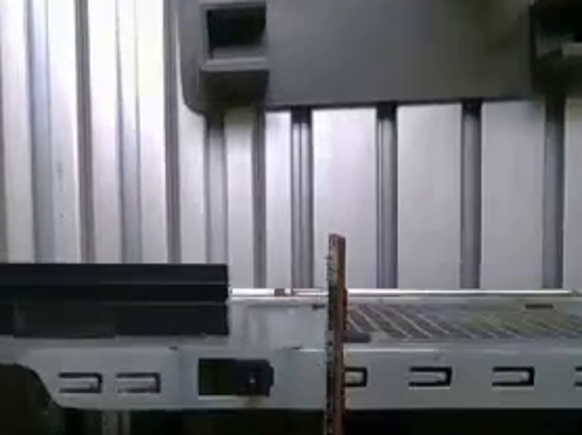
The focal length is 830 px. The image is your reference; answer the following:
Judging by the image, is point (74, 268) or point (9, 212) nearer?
point (74, 268)

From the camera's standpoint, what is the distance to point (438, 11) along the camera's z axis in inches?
15.00

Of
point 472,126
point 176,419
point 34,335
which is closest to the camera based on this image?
point 34,335

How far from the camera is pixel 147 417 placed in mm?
361

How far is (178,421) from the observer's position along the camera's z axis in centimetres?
36.0

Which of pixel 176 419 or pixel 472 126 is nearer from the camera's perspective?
pixel 176 419

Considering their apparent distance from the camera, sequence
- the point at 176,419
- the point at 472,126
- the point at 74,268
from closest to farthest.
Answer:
1. the point at 74,268
2. the point at 176,419
3. the point at 472,126

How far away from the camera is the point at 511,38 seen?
0.38 m

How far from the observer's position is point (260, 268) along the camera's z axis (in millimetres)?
381

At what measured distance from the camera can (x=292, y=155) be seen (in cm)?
38.2

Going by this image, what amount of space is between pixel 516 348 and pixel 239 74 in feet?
0.58

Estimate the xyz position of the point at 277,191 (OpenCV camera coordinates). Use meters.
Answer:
(-0.006, -0.011, 0.381)

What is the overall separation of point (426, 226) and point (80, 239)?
158 mm

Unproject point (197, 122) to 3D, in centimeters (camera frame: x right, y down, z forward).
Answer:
(-4.2, -4.2, 38.0)

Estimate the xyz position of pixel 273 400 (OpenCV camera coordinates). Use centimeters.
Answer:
(-0.5, 4.8, 21.3)

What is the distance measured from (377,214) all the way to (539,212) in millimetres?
75

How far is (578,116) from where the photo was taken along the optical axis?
390 millimetres

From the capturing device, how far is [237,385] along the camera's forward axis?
212 mm

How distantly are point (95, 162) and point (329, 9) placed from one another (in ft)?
0.41

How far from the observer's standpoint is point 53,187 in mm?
375

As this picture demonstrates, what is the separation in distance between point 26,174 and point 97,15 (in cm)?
7.8

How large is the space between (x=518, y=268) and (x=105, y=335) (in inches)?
8.94
